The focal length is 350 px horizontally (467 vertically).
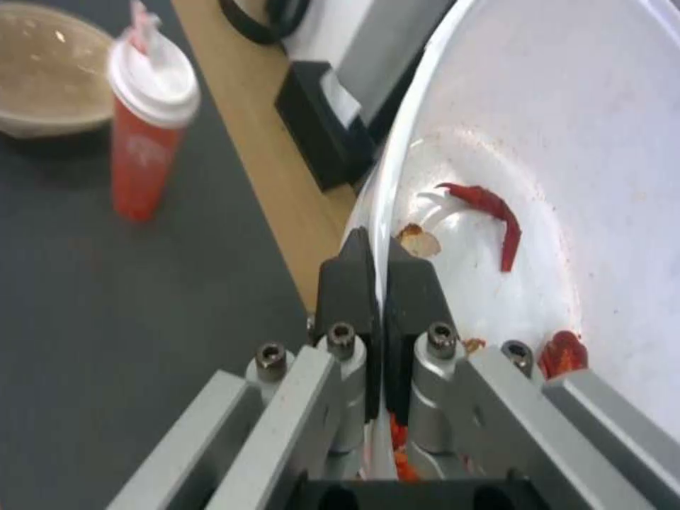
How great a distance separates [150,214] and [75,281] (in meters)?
0.12

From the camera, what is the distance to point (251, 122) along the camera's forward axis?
718 mm

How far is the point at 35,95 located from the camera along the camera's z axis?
1.498 ft

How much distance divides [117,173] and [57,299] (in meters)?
0.13

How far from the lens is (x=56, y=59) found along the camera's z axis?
47.9 centimetres

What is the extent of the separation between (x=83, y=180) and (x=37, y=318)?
0.16 metres

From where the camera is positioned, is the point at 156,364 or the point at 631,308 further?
the point at 156,364

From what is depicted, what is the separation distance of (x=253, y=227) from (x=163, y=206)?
0.482 feet

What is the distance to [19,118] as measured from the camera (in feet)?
1.29

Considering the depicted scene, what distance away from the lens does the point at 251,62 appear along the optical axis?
799 millimetres

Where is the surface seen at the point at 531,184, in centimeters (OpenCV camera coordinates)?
(12.3, -3.4, 22.1)

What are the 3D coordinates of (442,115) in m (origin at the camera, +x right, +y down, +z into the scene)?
(0.058, -0.059, 0.194)

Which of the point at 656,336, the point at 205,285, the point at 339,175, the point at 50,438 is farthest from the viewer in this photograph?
the point at 339,175

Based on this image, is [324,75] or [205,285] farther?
[324,75]

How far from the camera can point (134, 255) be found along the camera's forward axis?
0.48m

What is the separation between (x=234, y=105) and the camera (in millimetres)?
712

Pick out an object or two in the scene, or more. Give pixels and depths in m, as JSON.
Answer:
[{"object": "bowl", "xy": [567, 163], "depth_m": 0.212}]

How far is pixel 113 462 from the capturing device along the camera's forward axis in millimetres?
378
